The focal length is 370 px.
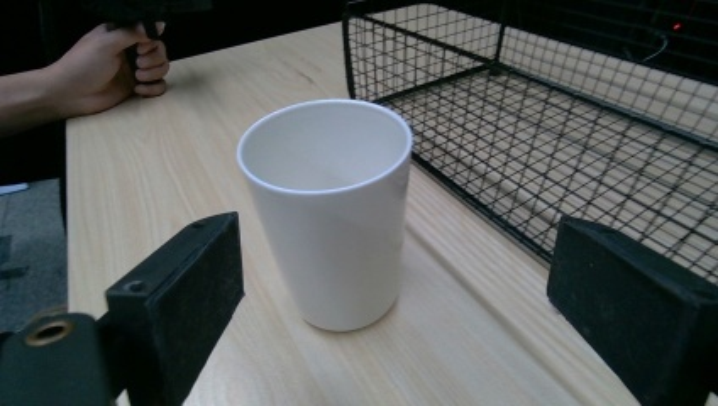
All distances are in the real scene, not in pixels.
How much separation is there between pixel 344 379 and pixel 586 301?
0.430 ft

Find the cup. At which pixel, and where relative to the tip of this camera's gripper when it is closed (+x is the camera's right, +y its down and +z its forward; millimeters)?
[331, 210], offset (-19, -4, 22)

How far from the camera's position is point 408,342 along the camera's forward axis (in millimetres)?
193

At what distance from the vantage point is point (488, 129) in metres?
0.342

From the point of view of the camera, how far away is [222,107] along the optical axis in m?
0.409

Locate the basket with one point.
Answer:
(541, 109)

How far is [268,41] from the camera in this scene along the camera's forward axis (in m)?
0.571

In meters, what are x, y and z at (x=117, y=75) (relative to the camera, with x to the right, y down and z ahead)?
(-0.272, -0.144, 0.413)

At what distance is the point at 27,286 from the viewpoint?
1.082 m

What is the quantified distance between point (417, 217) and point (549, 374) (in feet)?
0.404

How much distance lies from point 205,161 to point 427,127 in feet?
0.676

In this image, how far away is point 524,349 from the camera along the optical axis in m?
0.187

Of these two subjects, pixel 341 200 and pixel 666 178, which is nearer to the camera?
pixel 341 200

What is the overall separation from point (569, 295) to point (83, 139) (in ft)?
1.458

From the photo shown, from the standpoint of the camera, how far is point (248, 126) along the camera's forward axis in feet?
1.224

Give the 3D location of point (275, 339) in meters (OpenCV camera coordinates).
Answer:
(-0.045, 0.074, 0.198)

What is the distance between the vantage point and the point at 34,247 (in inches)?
47.27

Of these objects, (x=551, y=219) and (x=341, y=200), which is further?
(x=551, y=219)

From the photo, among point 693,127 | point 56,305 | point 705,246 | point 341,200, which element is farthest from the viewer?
point 56,305
